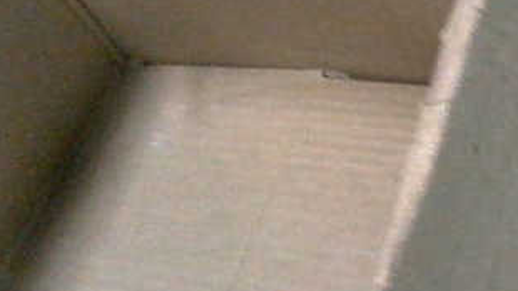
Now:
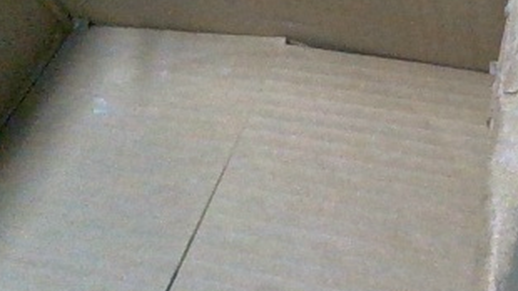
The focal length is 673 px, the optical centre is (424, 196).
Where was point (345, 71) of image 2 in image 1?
[377, 95]
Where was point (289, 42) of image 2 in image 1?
[326, 74]
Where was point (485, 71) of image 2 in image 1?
hidden
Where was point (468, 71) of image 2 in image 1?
hidden
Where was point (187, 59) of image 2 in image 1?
[234, 95]
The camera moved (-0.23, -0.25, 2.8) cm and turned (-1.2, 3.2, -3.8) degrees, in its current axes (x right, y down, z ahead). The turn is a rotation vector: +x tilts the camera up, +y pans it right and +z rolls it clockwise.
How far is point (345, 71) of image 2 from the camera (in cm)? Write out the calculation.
In image 1: (377, 95)
Lens distortion: small
Without the rotation = (377, 95) rotated by (1.2, -3.2, 3.8) degrees = (346, 76)
Parallax in y = 76 - 71 = 5 px, too small to triangulate
Depth ≈ 34.5 cm
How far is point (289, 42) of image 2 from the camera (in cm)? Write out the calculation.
In image 1: (326, 74)
Lens distortion: small
Without the rotation = (326, 74) rotated by (1.2, -3.2, 3.8) degrees = (296, 51)
Parallax in y = 51 - 42 = 9 px, too small to triangulate
Depth ≈ 36.3 cm
